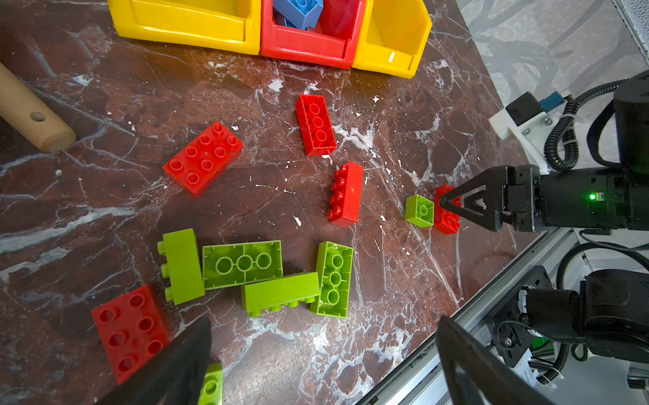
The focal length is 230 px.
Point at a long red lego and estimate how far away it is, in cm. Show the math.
Position in the image: (199, 163)
Edges: (179, 182), (230, 131)
Apparent span = sqrt((230 - 179)^2 + (182 - 131)^2) = 72 px
Physical span ≈ 6.3 cm
Depth = focal length * physical span / apparent span = 230 * 6.3 / 72 = 20.1 cm
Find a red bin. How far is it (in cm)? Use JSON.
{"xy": [325, 45], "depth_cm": 27.4}
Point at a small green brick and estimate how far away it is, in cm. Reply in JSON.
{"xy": [334, 255], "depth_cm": 23.1}
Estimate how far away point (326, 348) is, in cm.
22.6
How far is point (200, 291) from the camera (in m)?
0.167
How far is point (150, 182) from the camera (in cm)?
19.7
